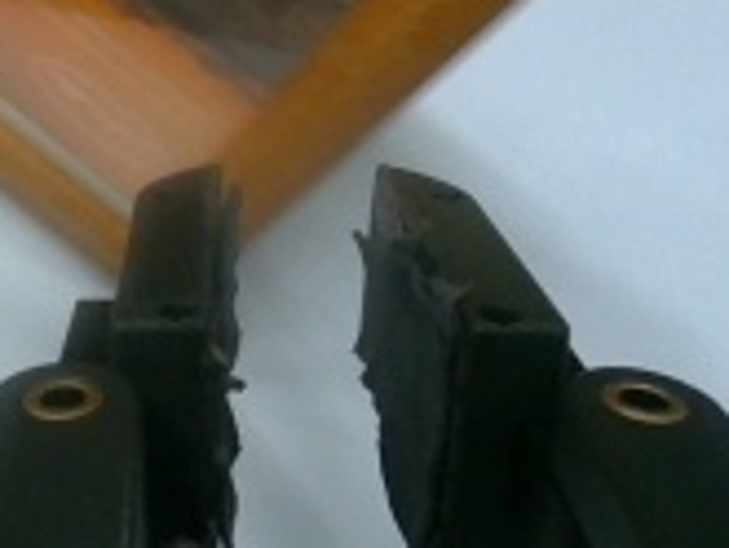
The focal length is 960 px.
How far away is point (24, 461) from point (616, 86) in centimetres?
24.0

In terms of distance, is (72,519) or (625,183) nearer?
(72,519)

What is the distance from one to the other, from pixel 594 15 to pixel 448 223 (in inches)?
8.52

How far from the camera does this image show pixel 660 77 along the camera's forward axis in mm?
281

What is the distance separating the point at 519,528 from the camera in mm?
82

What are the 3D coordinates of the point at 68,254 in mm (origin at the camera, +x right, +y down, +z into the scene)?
(-68, -4, 213)

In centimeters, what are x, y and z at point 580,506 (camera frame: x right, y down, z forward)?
(1.4, 1.6, 7.0)

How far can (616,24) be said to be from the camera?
11.42 inches

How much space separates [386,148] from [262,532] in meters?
0.105

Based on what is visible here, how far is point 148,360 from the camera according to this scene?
76 mm

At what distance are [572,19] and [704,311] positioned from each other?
0.097 meters

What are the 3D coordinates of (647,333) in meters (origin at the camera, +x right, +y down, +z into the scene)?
(0.062, 0.013, 0.233)

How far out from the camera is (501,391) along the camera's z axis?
7.8cm

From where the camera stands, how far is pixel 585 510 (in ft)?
0.228

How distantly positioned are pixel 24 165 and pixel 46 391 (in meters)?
0.110

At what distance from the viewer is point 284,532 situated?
0.190 m

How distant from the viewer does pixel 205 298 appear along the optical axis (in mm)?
79

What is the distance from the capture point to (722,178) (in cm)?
26.4
